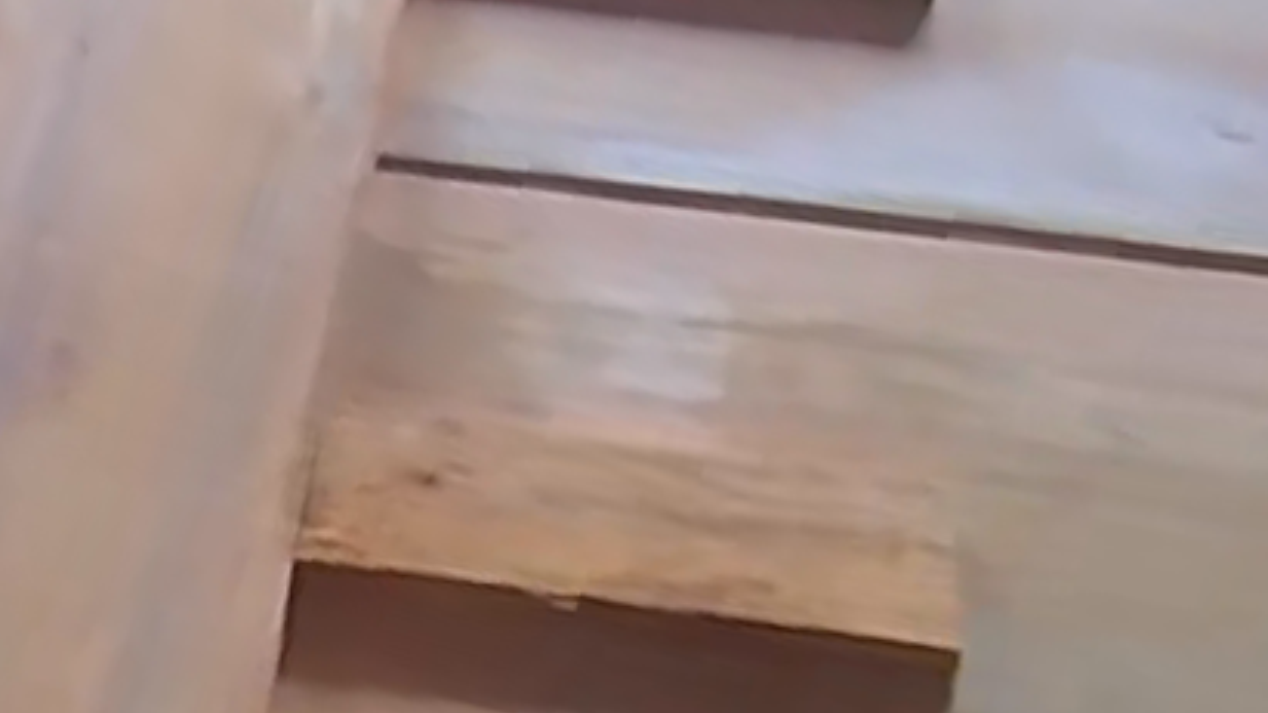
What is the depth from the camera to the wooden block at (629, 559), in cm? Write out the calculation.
Edge pixels: (311, 474), (961, 572)
Real span across the view ≈ 15.3 cm
Apparent span = √((961 − 311)² + (572 − 474)²) = 657 px
Focal length ≈ 2060 px
Depth = focal length × real span / apparent span = 2060 × 15.3 / 657 = 48.0 cm
